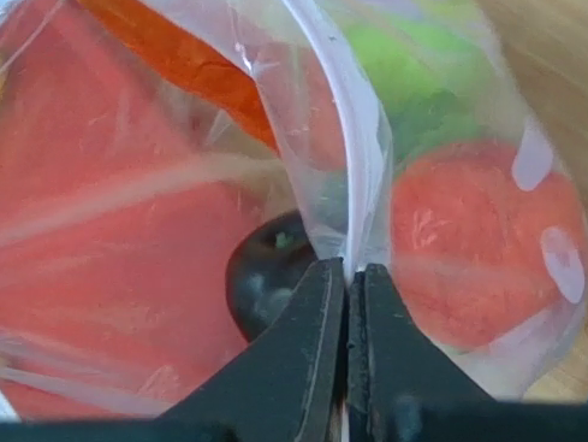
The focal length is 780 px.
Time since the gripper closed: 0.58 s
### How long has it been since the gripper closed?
0.58 s

### how far away is the surface at (327, 353) from the camera in this shot
(Unit: cm) Roughly is fine. Leave out the unit.
10

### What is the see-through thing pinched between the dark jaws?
It is a clear plastic bag.

### Out of the surface at (548, 384) and the surface at (61, 119), which is closer in?
surface at (61, 119)

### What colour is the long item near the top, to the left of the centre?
The long item is orange.

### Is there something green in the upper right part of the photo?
Yes, there is something green in the upper right.

### How far away from the viewer does the spot at (161, 48) sit? (Unit: cm) Roughly is fine. Leave out the unit.
19

